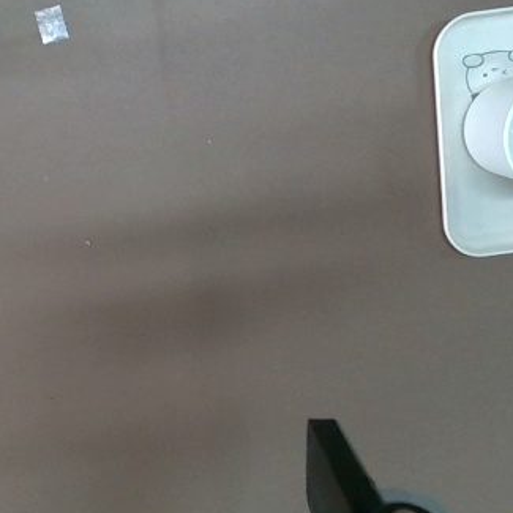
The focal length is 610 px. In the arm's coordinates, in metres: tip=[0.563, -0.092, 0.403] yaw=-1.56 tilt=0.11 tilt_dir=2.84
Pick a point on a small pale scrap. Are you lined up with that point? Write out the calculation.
Small pale scrap: at (51, 26)
Spot straight below the gripper: (173, 187)
Offset right in the picture ≈ -0.106 m
Offset up in the picture ≈ 0.147 m
Picture right, in the arm's axes = (cos(yaw), sin(yaw)) = (cos(-1.56), sin(-1.56)) = (0.011, -1.000)
Picture up, in the arm's axes = (-sin(yaw), cos(yaw)) = (1.000, 0.011)
Move = offset right · picture right + offset up · picture up = -0.106 · (0.011, -1.000) + 0.147 · (1.000, 0.011) = (0.146, 0.108) m
Goal = tip + move = (0.563, -0.092) + (0.146, 0.108) = (0.709, 0.016) m
Distance to move = √(0.146² + 0.108²) = 0.182 m
Lined up (within 0.02 m)? 0.182 ≥ 0.02, so no
